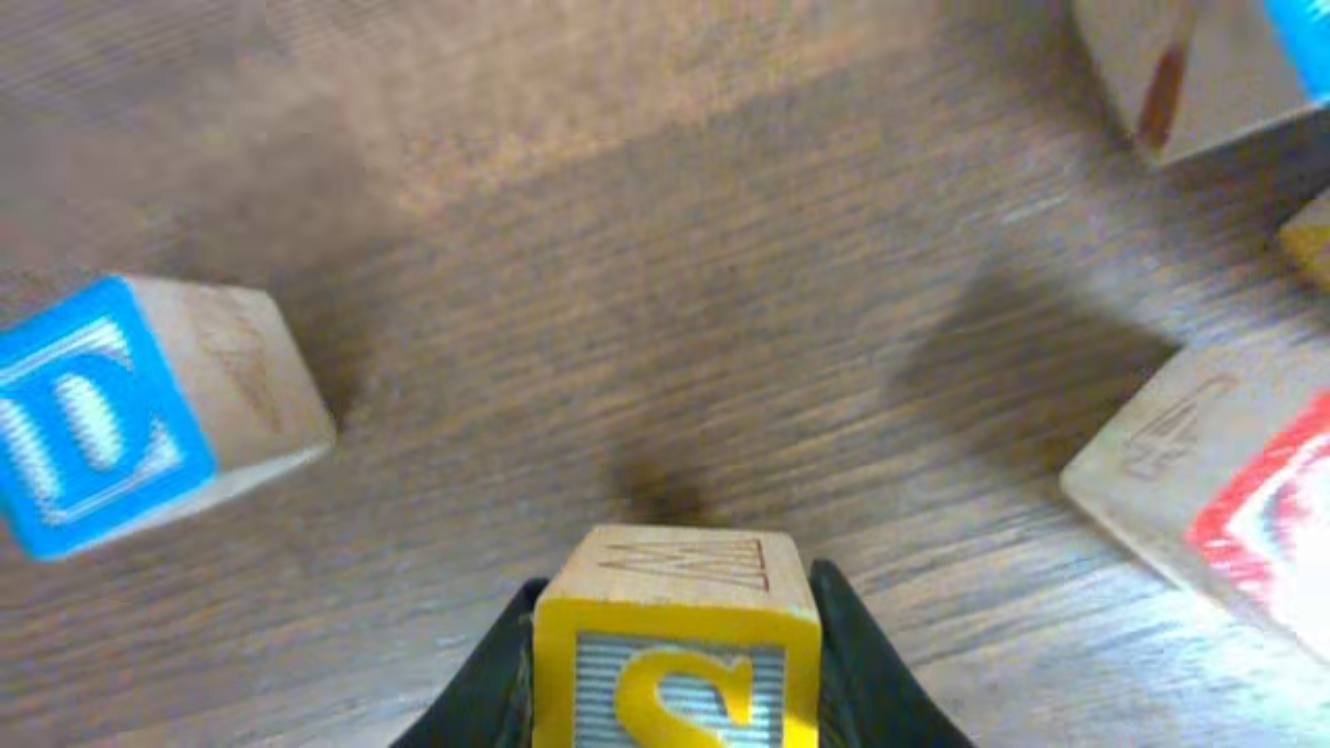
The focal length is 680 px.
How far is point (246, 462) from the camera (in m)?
0.101
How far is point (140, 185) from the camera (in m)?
0.125
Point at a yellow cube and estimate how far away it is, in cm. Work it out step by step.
Location: (676, 609)
Opposite edges: (535, 636), (819, 636)
Apparent span = 819 - 535 = 284 px
Physical span ≈ 3.2 cm
Distance from the camera = focal length * physical span / apparent span = 680 * 3.2 / 284 = 7.7 cm
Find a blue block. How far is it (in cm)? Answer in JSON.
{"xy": [104, 445], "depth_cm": 9.5}
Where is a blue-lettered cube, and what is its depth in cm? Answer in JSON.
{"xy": [163, 408], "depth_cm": 9.4}
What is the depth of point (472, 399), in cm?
12.2
